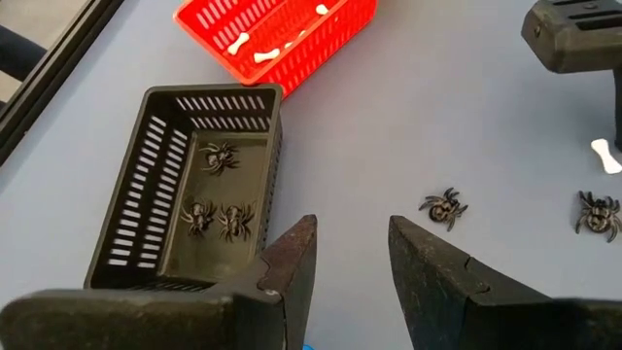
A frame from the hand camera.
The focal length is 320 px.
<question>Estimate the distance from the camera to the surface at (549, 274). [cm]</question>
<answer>From where the picture was taken, the surface at (549, 274) is about 20.0cm away.</answer>
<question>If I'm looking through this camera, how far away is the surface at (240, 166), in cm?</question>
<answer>The z-distance from the camera to the surface at (240, 166) is 26.8cm.</answer>
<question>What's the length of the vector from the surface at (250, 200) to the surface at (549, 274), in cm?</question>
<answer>From the surface at (250, 200) to the surface at (549, 274) it is 21.5cm.</answer>
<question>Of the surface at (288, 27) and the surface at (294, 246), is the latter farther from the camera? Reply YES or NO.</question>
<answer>NO</answer>
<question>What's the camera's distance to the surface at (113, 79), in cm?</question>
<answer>The camera sees the surface at (113, 79) at a depth of 33.7cm.</answer>
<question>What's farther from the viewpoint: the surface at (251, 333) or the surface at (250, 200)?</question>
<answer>Of the surface at (251, 333) and the surface at (250, 200), the more distant from the viewpoint is the surface at (250, 200).</answer>
